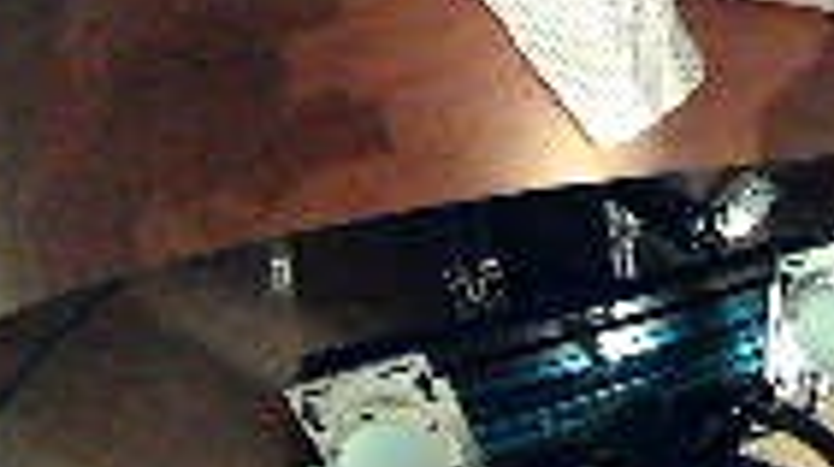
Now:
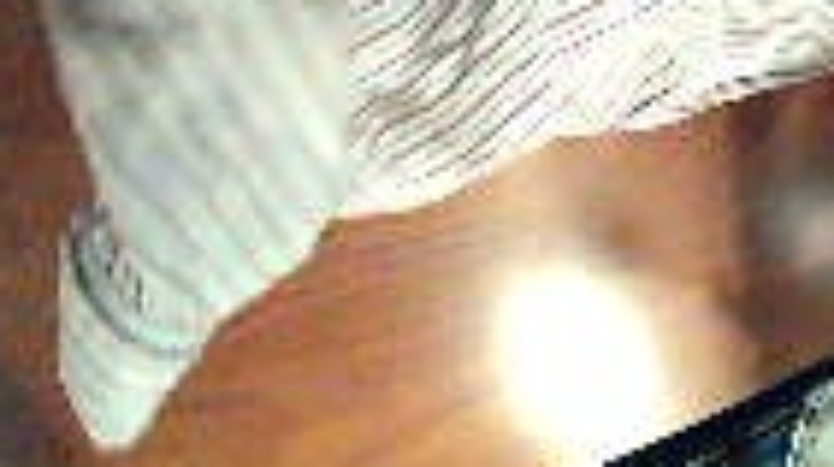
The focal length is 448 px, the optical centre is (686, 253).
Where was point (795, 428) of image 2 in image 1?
[768, 297]
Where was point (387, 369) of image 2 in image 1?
[356, 41]
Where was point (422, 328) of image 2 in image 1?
[384, 13]
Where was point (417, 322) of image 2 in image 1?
[381, 8]
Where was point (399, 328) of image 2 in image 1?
[370, 11]
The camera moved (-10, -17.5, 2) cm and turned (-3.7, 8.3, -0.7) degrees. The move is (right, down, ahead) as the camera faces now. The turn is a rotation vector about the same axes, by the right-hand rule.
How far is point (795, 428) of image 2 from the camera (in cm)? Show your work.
Same point in image 1: (768, 297)
Lens distortion: too large to triangulate
Depth by eye: about 45.9 cm
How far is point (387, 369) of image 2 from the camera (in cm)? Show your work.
Same point in image 1: (356, 41)
Lens distortion: too large to triangulate
Depth by eye: about 14.2 cm
